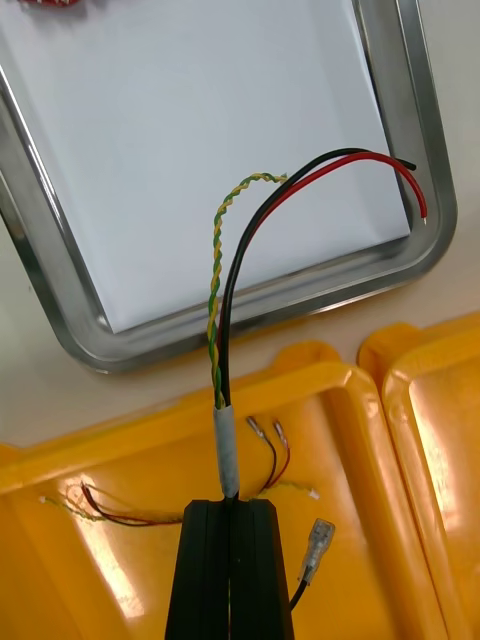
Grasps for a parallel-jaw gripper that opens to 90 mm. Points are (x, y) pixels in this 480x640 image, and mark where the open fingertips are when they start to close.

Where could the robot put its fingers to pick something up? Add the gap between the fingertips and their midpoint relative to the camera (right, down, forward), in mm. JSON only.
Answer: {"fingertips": [[179, 328], [258, 268]], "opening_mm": 36, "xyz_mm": [-5, -8, 145]}

